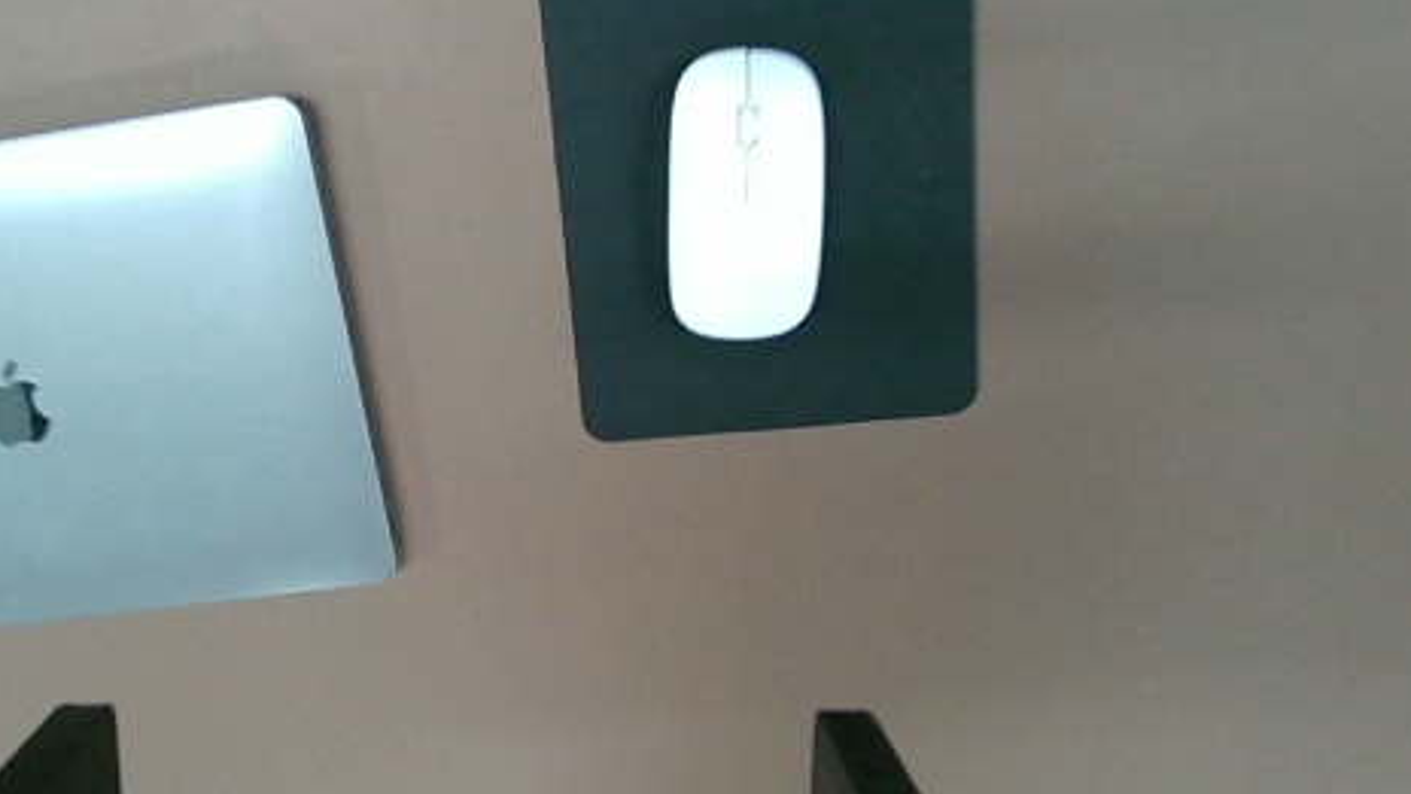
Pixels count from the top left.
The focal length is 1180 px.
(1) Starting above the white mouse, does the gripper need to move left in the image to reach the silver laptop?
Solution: Yes.
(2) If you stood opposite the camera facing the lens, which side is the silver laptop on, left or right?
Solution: Right.
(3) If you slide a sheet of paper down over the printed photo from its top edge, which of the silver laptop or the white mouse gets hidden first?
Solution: The white mouse.
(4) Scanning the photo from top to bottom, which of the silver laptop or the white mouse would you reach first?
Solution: The white mouse.
